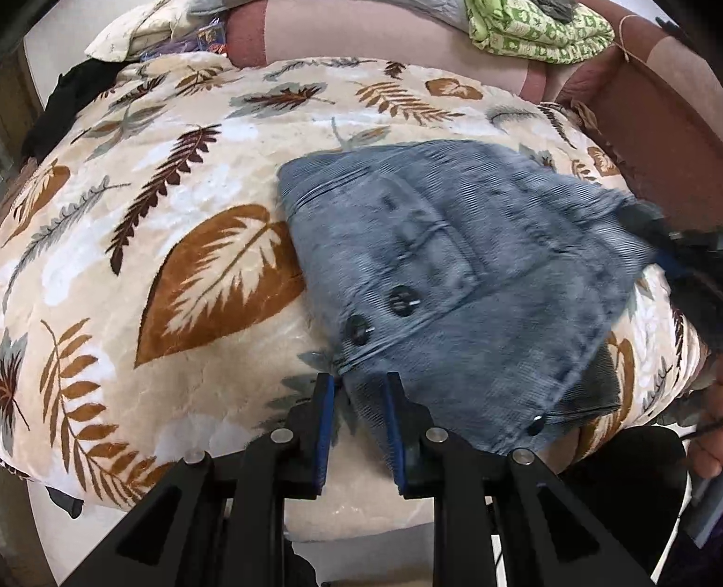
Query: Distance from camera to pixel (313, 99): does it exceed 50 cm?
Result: No
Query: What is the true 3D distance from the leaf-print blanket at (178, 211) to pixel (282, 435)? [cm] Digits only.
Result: 23.5
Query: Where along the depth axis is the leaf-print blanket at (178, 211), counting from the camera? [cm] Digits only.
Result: 21.6
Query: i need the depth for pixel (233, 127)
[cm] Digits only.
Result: 28.8
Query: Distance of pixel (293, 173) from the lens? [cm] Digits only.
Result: 21.3
